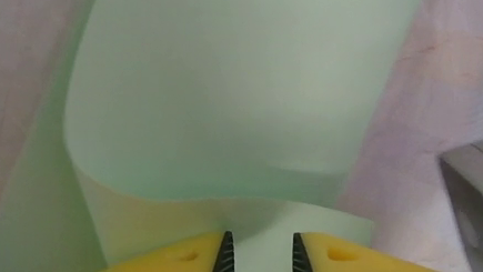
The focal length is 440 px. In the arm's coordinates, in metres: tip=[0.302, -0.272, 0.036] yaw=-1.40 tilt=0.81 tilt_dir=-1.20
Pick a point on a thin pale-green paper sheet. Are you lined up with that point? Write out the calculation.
Thin pale-green paper sheet: pixel (212, 101)
Spot straight below the gripper: (223, 229)
Error right in the picture ≈ -0.001 m
Error up in the picture ≈ 0.032 m
Picture right, in the arm's axes = (cos(yaw), sin(yaw)) = (cos(-1.40), sin(-1.40)) = (0.170, -0.985)
Picture up, in the arm's axes = (-sin(yaw), cos(yaw)) = (0.985, 0.170)
Move = error right · picture right + error up · picture up = -0.001 · (0.170, -0.985) + 0.032 · (0.985, 0.170) = (0.031, 0.006) m
Goal = tip + move = (0.302, -0.272) + (0.031, 0.006) = (0.333, -0.266) m
Length of the move = √(0.031² + 0.006²) = 0.032 m
Lined up (within 0.02 m)? 0.032 ≥ 0.02, so no
